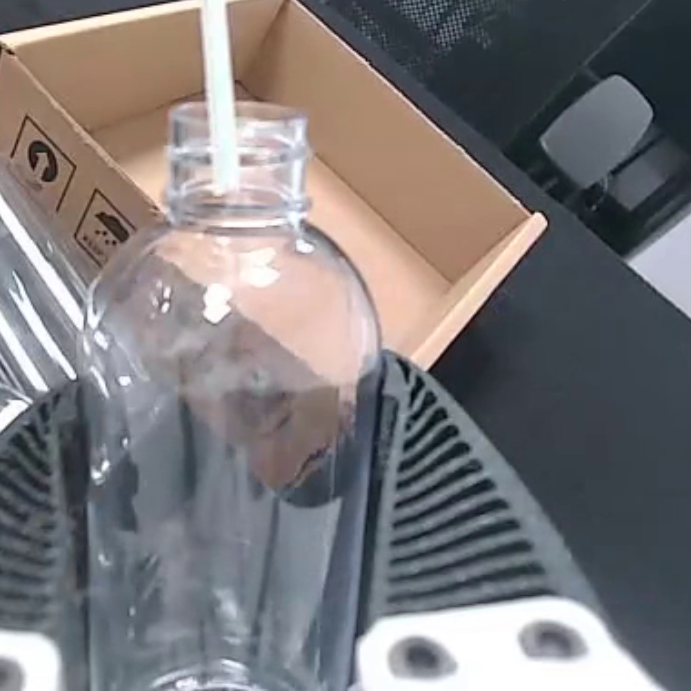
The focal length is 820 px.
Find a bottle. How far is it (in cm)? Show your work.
Pixel: (233, 322)
Endpoints: (100, 397), (373, 397)
Span in pixels = 373 − 100 = 273 px
Real span ≈ 3.7 cm
Distance = focal length × real span ÷ span in pixels = 820 × 3.7 ÷ 273 = 11.1 cm
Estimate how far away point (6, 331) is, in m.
0.212
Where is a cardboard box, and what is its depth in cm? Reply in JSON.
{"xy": [80, 146], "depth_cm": 24.4}
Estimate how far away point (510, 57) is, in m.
0.602
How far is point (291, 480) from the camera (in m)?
0.108
